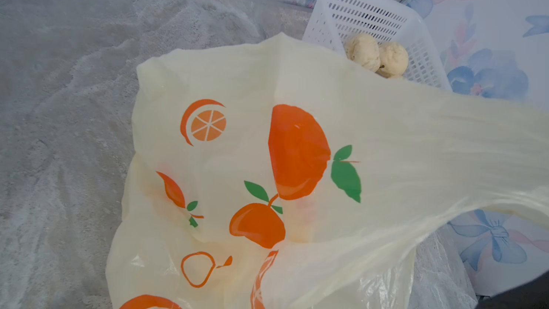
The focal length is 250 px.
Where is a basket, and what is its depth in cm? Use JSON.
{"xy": [352, 10], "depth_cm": 44.0}
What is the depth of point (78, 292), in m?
0.217
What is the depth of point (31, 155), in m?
0.223
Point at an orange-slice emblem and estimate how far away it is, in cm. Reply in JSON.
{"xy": [208, 123], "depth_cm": 18.0}
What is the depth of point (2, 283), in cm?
19.4
